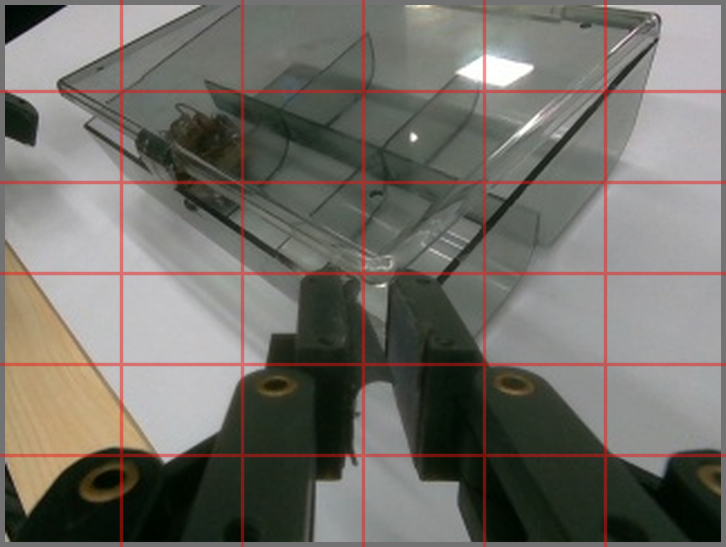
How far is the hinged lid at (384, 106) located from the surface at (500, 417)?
19.8 cm
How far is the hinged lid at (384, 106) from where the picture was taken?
23.4 cm
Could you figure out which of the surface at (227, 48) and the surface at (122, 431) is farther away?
the surface at (227, 48)
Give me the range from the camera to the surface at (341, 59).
22.8 cm
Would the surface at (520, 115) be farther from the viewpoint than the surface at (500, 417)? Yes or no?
yes
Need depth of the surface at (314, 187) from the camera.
21.1 cm
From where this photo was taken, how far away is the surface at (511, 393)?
6.7 cm
